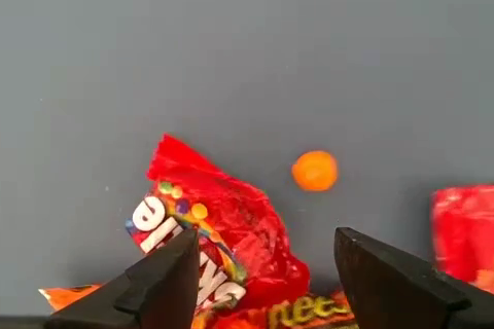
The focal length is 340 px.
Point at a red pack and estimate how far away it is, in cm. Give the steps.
Position in the image: (253, 277)
Edge pixels: (157, 147), (253, 306)
Size in pixels = √((253 − 157)² + (306 − 147)²) = 186 px
Real size ≈ 6.7 cm
Depth = focal length × real size / size in pixels = 340 × 6.7 / 186 = 12.2 cm
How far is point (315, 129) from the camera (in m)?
0.119
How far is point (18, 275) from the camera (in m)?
0.146
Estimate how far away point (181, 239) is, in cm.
9.5
